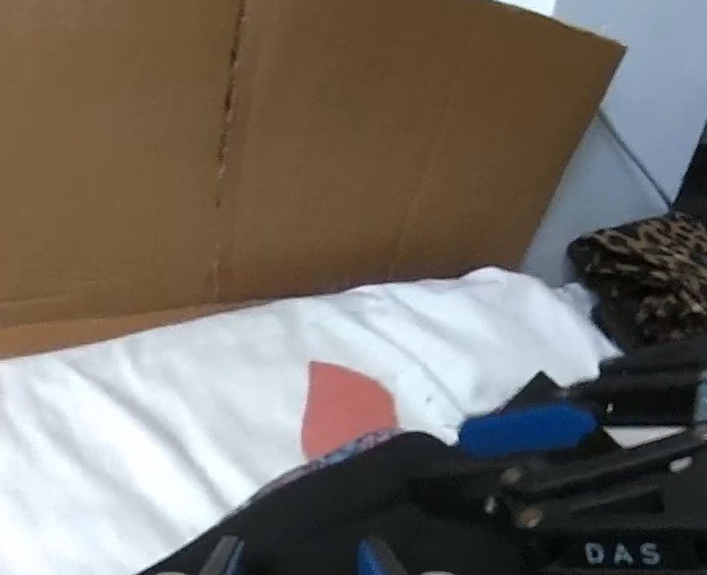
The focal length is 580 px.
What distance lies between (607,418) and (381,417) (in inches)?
4.66

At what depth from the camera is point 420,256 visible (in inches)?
15.70

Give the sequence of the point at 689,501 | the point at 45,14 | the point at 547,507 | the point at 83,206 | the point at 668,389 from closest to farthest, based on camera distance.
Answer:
the point at 689,501, the point at 547,507, the point at 668,389, the point at 45,14, the point at 83,206

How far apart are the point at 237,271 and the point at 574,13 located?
0.960 feet

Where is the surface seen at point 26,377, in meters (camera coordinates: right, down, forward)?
(-0.164, 0.039, 0.256)

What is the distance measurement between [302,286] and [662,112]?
0.344 m

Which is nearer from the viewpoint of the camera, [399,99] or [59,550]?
[59,550]

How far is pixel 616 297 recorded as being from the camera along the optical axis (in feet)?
1.291

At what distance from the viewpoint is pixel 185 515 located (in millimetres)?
213

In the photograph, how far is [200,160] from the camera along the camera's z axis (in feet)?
1.010

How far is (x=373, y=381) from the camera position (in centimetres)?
30.4

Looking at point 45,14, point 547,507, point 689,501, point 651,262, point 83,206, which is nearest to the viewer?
point 689,501

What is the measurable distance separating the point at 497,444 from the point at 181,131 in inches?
8.70

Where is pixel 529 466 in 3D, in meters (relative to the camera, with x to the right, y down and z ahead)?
(0.058, 0.055, 0.174)

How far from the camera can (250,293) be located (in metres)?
0.371

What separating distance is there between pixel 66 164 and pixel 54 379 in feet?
0.384

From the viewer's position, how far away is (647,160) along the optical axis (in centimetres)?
45.6

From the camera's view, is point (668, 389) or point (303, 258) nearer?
point (668, 389)

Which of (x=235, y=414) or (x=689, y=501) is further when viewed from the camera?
(x=235, y=414)

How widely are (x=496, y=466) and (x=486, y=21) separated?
0.769 ft

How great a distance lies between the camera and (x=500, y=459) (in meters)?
0.186

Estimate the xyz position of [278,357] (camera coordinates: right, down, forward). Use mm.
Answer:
(-40, 37, 306)

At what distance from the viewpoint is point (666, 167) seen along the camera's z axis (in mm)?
476
